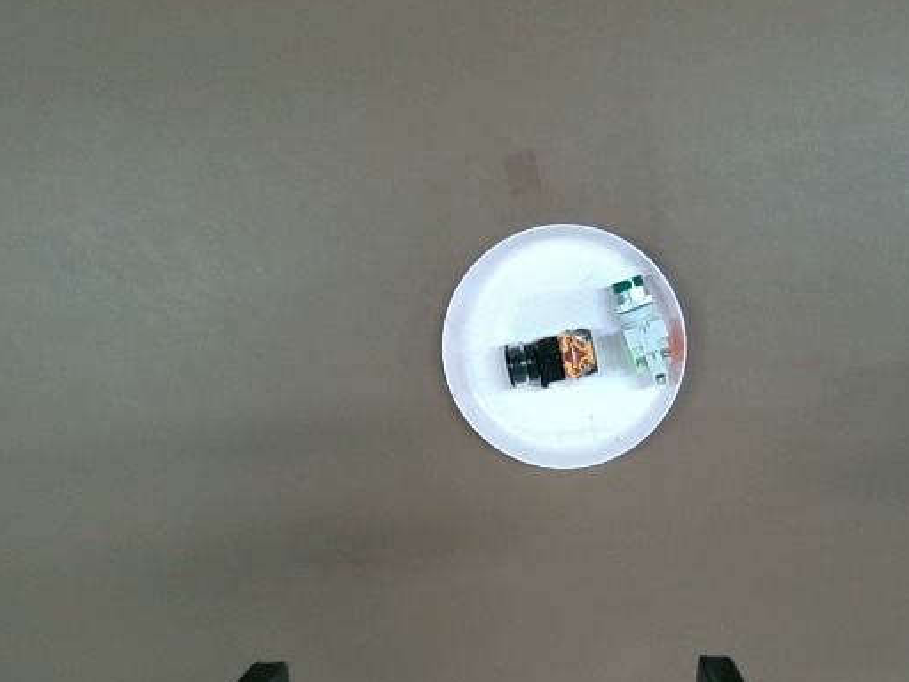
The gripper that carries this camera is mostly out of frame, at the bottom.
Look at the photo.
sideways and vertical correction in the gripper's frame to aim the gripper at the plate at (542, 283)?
1.0cm to the right, 13.0cm up.
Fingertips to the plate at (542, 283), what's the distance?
39.9cm.
